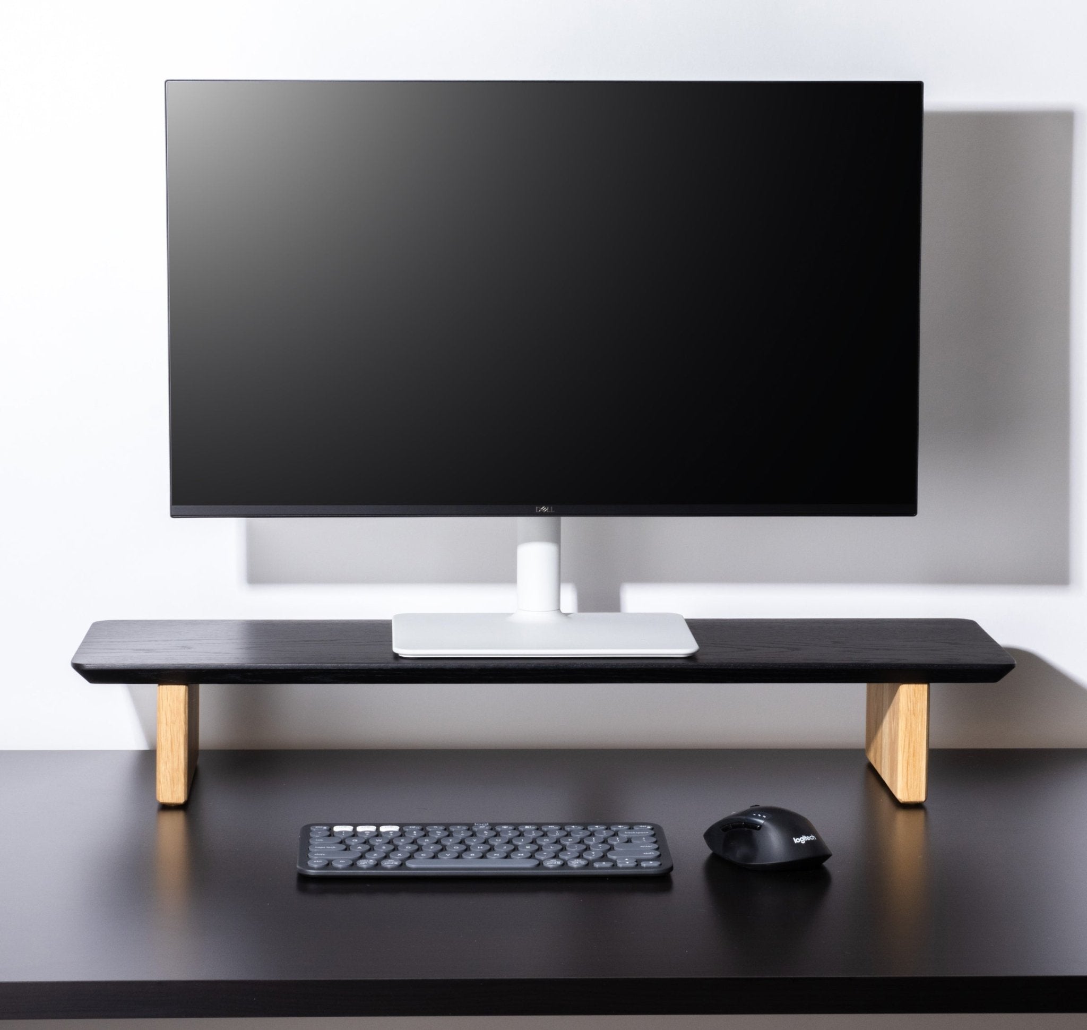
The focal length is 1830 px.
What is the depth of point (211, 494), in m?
1.484
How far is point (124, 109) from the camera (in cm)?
159.4
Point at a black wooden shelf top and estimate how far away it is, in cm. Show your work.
Position in the image: (711, 658)
Endpoints: (78, 658), (1004, 652)
Span in the image = √((1004 - 78)² + (658 - 652)²) = 926 px
Actual span ≈ 75.4 cm
Distance = focal length × actual span / span in the image = 1830 × 75.4 / 926 = 149.0 cm
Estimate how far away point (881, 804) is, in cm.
149.5
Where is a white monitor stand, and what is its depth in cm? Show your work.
Position in the image: (540, 620)
Endpoints: (393, 618), (686, 624)
Span in the image = √((686 - 393)² + (624 - 618)²) = 293 px
Actual span ≈ 24.5 cm
Distance = focal length × actual span / span in the image = 1830 × 24.5 / 293 = 153.0 cm
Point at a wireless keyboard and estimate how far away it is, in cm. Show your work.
Position in the image: (484, 848)
Endpoints: (298, 848), (666, 848)
Span in the image = 666 - 298 = 368 px
Actual span ≈ 27.2 cm
Distance = focal length × actual span / span in the image = 1830 × 27.2 / 368 = 135.3 cm
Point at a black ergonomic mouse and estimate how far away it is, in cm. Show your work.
Position in the image: (767, 840)
Endpoints: (706, 832), (829, 848)
Span in the image = √((829 - 706)² + (848 - 832)²) = 124 px
Actual span ≈ 9.3 cm
Distance = focal length × actual span / span in the image = 1830 × 9.3 / 124 = 137.2 cm
